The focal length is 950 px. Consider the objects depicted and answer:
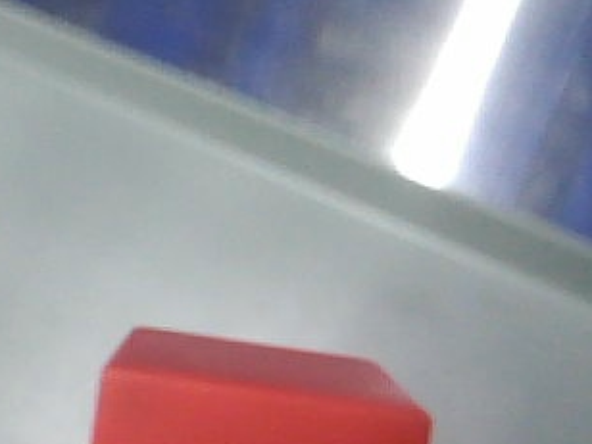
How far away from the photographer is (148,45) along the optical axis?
298 millimetres

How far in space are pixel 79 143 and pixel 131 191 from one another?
22 mm

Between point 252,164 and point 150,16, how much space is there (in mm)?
62

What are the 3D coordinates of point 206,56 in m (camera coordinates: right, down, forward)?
(-0.028, -0.051, 0.296)

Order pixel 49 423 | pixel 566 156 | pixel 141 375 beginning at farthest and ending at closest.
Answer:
pixel 566 156 → pixel 49 423 → pixel 141 375

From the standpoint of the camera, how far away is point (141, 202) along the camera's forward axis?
27.5cm

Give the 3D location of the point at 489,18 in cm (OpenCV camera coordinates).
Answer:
(5.8, -6.1, 30.0)

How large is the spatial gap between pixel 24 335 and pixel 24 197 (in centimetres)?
4.2

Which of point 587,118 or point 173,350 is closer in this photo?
point 173,350

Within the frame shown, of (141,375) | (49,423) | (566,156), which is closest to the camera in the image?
(141,375)

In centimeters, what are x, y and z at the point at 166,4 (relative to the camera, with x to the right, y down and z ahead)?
(-4.1, -6.8, 30.3)

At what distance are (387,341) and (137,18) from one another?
0.419 ft

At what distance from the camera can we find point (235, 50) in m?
0.296

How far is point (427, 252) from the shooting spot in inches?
10.68

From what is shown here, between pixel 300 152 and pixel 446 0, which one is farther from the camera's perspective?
pixel 446 0

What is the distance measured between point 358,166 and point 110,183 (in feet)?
0.236

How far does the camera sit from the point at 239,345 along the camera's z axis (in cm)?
11.9

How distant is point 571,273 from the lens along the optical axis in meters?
0.261

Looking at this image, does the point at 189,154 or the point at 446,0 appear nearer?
the point at 189,154

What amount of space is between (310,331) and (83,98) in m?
0.097

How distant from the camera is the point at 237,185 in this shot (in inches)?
10.94

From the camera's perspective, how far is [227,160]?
27.9 cm

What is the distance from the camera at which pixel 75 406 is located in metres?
0.260
